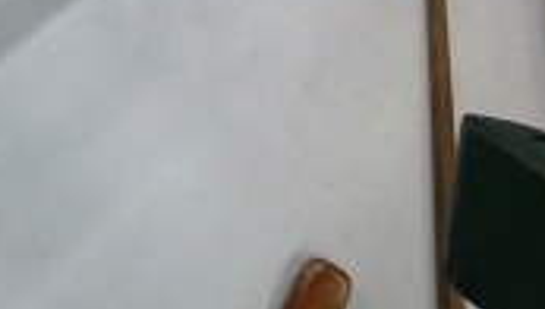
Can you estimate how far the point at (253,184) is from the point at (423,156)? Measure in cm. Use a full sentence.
In the real scene, the point at (423,156) and the point at (253,184) are separated by 5.8 centimetres, point to point.
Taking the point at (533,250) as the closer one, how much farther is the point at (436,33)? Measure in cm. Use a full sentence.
The additional distance from the camera to the point at (436,33), beyond the point at (533,250), is 15.2 centimetres.
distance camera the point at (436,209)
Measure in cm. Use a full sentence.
Looking through the camera, the point at (436,209) is about 23.1 centimetres away.
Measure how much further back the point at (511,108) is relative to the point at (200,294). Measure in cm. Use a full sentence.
How much farther the point at (511,108) is than the point at (200,294) from the camera: 4.3 centimetres.
